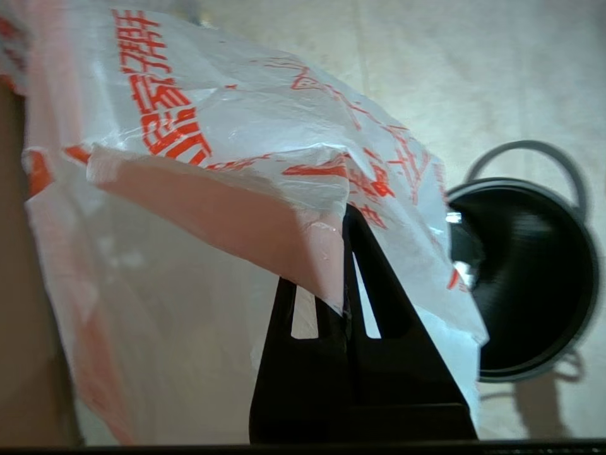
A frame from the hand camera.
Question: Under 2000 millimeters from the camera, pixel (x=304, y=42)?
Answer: yes

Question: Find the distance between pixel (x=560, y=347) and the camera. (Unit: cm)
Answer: About 53.6 centimeters.

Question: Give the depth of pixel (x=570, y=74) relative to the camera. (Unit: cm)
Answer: It's about 82.8 centimeters away.

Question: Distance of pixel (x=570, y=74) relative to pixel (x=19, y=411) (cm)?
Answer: It comes to 111.7 centimeters.

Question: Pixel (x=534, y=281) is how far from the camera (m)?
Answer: Depth: 0.625 meters.

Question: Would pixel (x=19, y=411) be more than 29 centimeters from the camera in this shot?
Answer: yes

